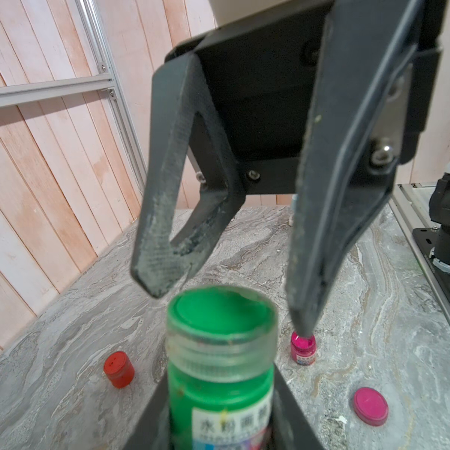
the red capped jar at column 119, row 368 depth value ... 0.34 metres
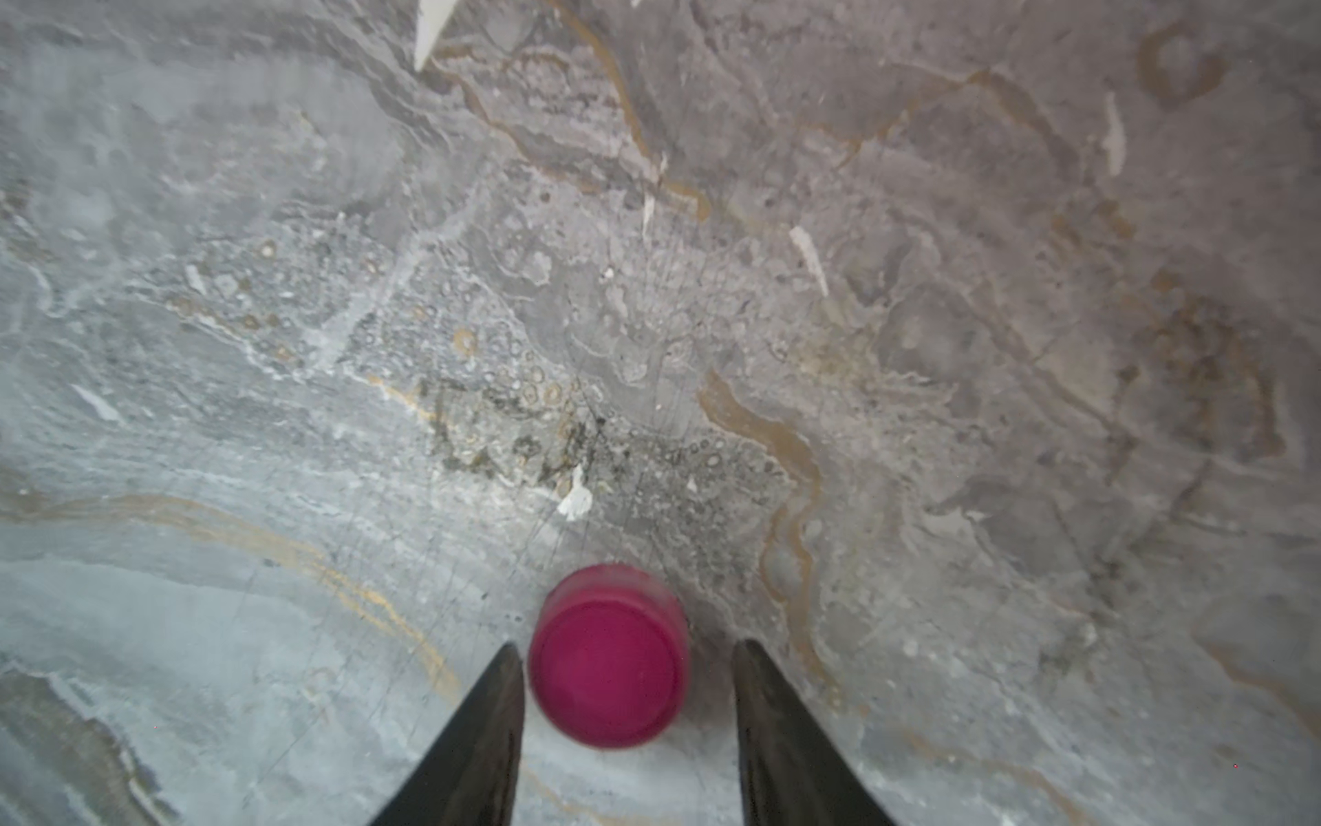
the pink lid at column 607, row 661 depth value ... 0.08 metres
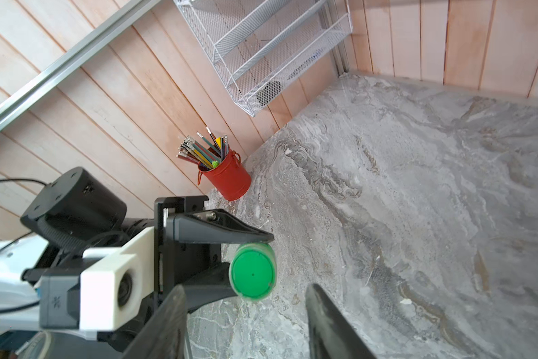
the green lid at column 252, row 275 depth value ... 0.16 metres
